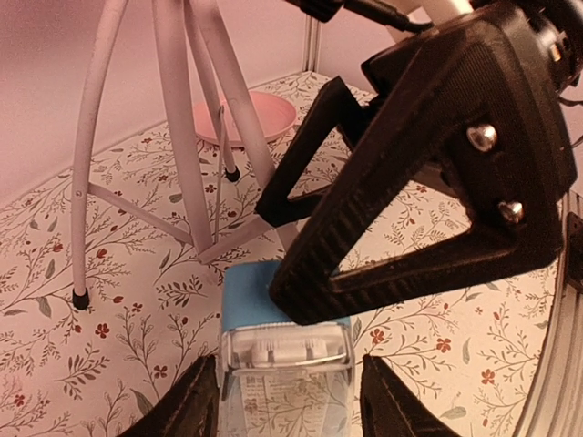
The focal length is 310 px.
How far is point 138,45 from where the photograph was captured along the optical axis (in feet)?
1.497

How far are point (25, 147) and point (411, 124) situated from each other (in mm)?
578

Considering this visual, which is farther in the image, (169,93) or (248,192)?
(248,192)

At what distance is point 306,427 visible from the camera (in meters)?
0.084

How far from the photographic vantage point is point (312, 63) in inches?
32.19

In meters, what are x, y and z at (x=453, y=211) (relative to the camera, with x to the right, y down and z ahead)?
(0.244, -0.004, 0.417)

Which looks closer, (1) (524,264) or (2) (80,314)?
(1) (524,264)

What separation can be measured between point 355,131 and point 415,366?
0.233m

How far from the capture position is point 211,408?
0.085 metres

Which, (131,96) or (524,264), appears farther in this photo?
(131,96)

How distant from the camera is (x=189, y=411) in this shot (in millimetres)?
66

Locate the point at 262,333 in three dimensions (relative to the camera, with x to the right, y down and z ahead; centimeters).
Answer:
(-0.7, 3.3, 8.2)

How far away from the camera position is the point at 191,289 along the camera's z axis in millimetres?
310

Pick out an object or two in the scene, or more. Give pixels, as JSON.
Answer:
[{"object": "glossy pink plate", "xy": [260, 114]}]

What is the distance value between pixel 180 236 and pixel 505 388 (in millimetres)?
369

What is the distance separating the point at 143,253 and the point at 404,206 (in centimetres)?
34.8

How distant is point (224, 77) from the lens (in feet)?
0.487

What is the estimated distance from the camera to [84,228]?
21.9cm
